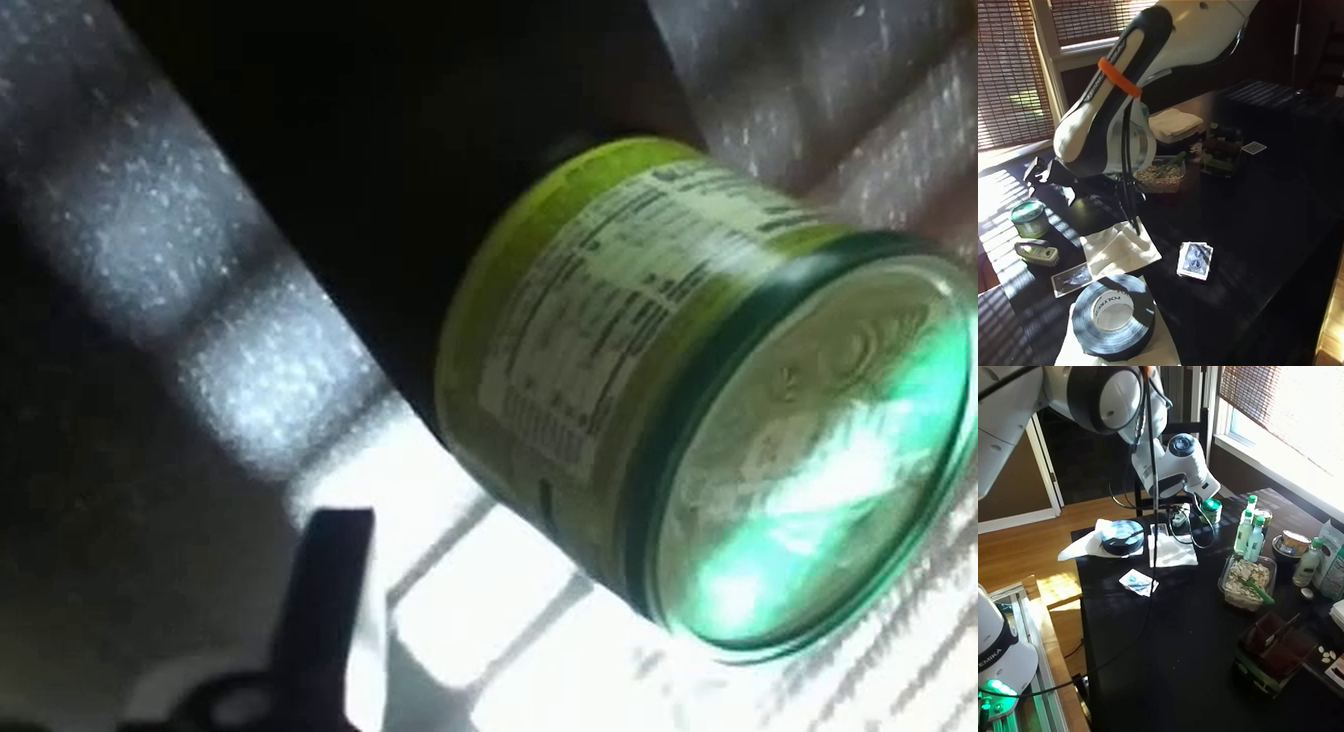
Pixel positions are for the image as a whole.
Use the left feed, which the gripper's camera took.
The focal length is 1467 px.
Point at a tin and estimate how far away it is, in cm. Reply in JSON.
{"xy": [596, 336], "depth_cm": 25.8}
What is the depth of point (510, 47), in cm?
26.8
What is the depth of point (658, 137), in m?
0.303
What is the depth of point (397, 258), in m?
0.275
